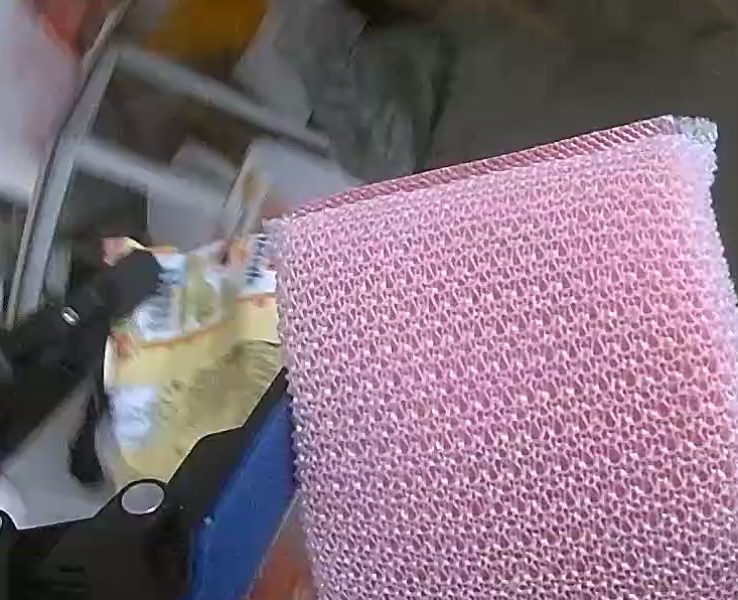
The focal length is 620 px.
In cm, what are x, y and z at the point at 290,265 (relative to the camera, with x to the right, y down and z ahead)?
(-1.6, -0.7, 12.3)

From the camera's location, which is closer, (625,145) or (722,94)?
(625,145)

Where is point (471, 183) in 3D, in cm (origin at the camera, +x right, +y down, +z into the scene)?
(1.8, -2.1, 11.0)

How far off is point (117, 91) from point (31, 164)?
38.38 inches

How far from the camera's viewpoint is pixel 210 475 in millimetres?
91

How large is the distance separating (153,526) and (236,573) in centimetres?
1.4

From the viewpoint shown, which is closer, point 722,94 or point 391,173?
point 722,94

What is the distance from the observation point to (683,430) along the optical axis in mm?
82

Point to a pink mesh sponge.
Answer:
[528, 414]

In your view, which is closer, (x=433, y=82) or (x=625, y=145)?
(x=625, y=145)

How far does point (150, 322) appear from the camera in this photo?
221 mm

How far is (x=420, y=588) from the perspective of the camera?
96mm

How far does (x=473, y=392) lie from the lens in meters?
0.10

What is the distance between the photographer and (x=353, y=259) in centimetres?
11.6

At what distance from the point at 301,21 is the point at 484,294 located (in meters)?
1.39

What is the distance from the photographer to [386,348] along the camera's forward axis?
0.355 feet

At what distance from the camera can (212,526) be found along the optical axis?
0.08 m

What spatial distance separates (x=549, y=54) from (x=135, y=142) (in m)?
1.46
